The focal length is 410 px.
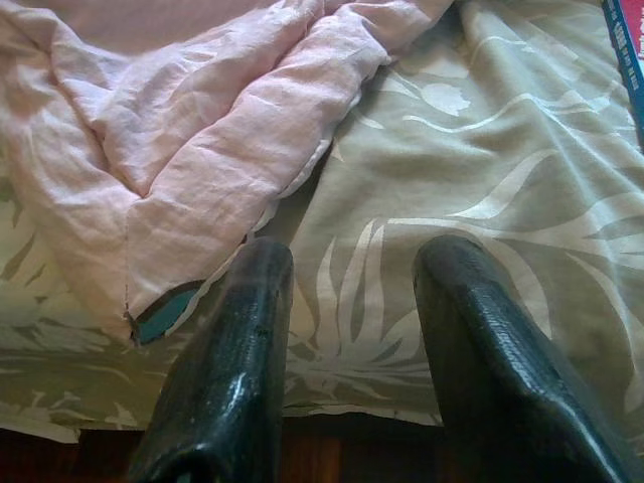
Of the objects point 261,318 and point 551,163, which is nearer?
point 261,318

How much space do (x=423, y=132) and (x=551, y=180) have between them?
5.4cm

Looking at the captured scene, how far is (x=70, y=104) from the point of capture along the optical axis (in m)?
0.144

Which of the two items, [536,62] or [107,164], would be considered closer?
[107,164]

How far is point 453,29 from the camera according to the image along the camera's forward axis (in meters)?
0.210

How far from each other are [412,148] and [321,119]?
0.040m

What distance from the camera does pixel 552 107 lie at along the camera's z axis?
0.604 ft

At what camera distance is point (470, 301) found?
67mm

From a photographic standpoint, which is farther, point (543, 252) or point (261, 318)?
point (543, 252)

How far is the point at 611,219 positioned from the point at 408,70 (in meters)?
0.108

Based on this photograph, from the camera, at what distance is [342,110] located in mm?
164

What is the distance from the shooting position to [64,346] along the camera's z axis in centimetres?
18.4

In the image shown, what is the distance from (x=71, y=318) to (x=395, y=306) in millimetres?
126

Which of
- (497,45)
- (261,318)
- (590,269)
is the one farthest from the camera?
(497,45)

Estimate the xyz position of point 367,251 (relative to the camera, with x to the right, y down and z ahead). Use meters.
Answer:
(0.018, 0.003, 0.157)

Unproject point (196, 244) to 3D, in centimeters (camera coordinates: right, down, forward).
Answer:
(-4.2, 0.0, 13.8)

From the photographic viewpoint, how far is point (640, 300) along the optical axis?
0.142 m

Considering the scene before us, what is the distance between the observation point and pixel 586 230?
0.478 ft

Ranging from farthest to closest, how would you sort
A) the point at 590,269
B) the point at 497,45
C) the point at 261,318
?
the point at 497,45
the point at 590,269
the point at 261,318

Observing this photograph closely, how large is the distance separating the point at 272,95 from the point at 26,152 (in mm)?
88

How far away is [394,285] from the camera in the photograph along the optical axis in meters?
0.156

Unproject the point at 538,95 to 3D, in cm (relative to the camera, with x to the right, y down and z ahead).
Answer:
(9.9, -6.8, 18.4)
